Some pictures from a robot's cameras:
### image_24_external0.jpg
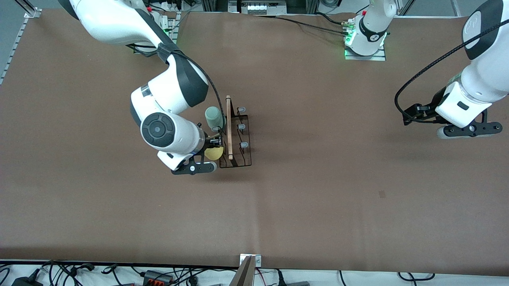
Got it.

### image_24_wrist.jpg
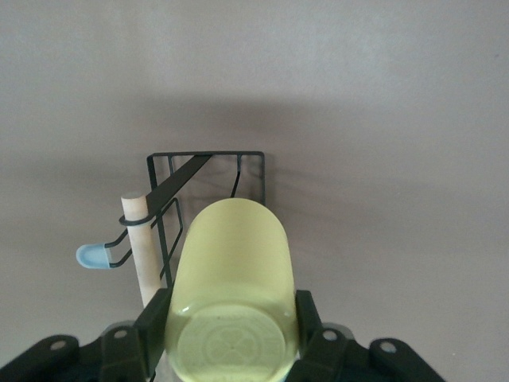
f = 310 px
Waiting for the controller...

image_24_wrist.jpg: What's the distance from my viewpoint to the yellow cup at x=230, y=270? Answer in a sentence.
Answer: The camera sees the yellow cup at x=230, y=270 at a depth of 5.7 inches.
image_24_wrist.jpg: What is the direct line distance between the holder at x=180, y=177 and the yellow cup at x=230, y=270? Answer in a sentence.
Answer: The direct distance between the holder at x=180, y=177 and the yellow cup at x=230, y=270 works out to 5.3 inches.
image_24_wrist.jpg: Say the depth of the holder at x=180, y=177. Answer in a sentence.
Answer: The holder at x=180, y=177 lies at roughly 10.2 inches from the camera.
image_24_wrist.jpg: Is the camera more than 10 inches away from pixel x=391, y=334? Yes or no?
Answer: Yes
